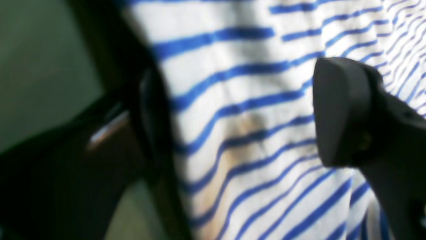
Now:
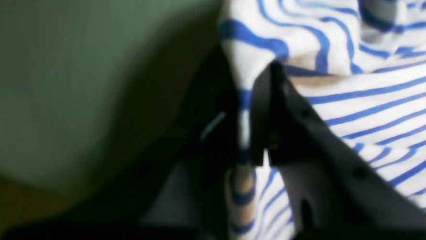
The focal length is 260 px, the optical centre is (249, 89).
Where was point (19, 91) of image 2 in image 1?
out of view
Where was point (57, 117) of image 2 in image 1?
out of view
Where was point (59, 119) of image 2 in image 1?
out of view
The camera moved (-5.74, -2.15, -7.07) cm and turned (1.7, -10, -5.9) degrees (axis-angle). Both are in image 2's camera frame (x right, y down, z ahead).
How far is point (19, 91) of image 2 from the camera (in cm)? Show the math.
Match in image 1: out of view, so can't triangulate
Depth ≈ 9.2 cm
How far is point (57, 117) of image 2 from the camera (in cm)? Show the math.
Match in image 1: out of view, so can't triangulate
Depth ≈ 9.9 cm
